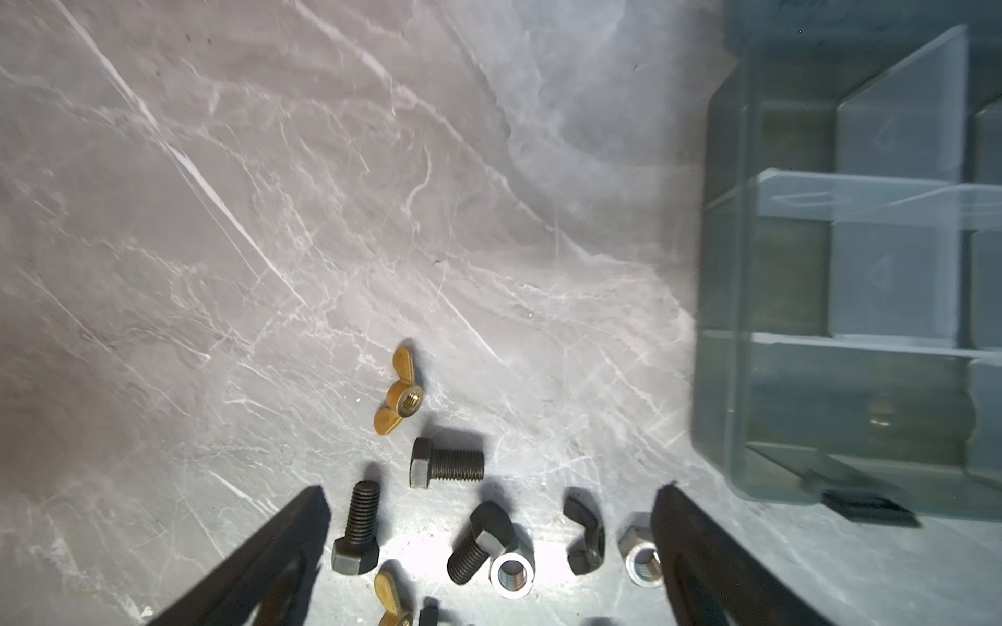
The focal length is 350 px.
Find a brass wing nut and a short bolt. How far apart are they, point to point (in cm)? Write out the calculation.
Brass wing nut: pixel (405, 396), depth ≈ 19.5 cm
Short bolt: pixel (433, 464), depth ≈ 19.1 cm
Offset across the image ≈ 3.7 cm
Depth offset = 19.5 - 19.1 = 0.4 cm
Total distance = √(offset across the image² + depth offset²) = √(3.7² + 0.4²) = 3.7 cm
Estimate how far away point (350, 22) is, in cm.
22.1
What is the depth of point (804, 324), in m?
0.20
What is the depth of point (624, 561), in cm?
19.2
